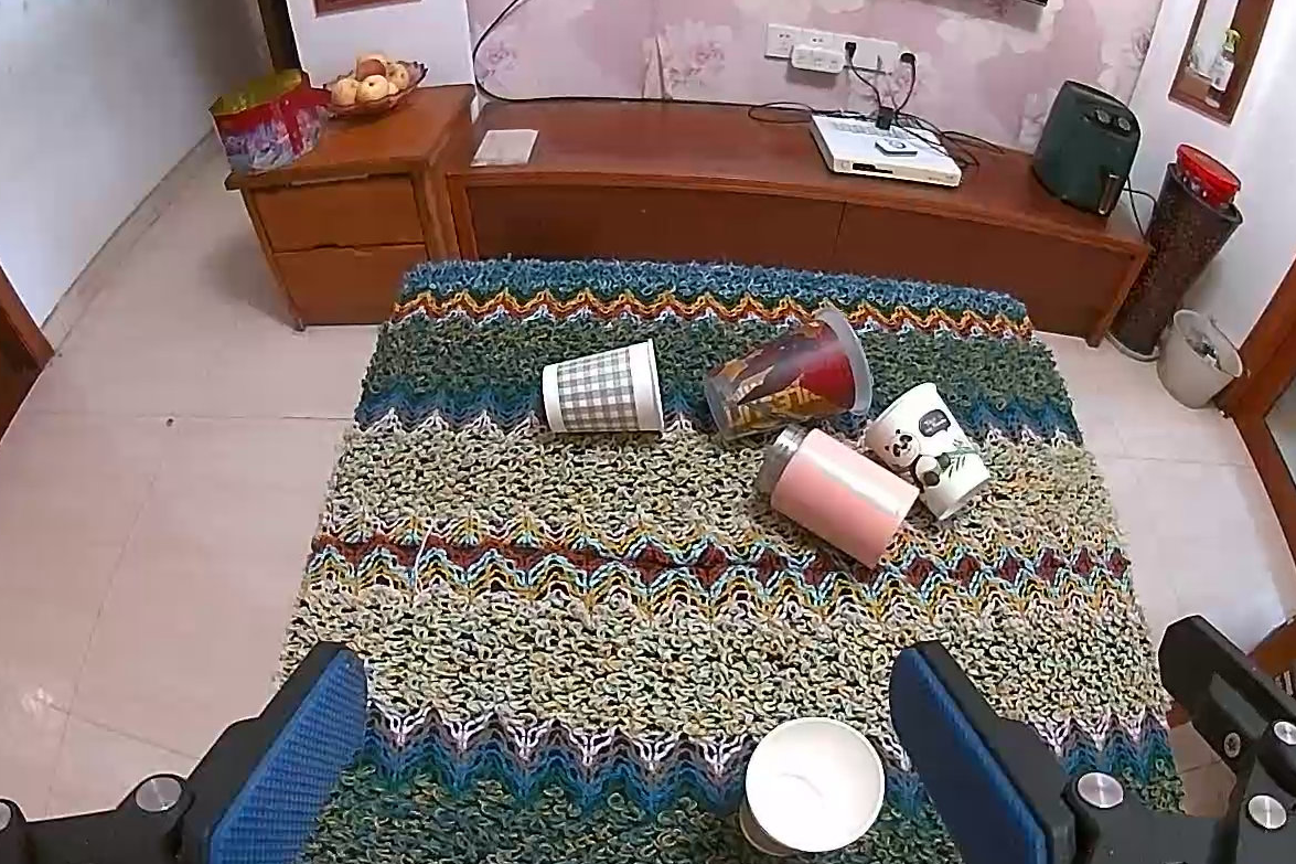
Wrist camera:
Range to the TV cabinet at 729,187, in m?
Somewhere near 1.324 m.
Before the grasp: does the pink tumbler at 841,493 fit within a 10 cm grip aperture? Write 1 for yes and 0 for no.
1
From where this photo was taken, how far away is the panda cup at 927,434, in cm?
45.5 cm, roughly.
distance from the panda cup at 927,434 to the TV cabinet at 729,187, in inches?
Just about 40.5 in.
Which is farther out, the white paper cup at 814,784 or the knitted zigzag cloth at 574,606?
The knitted zigzag cloth is the more distant one.
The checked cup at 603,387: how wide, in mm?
61 mm, roughly.
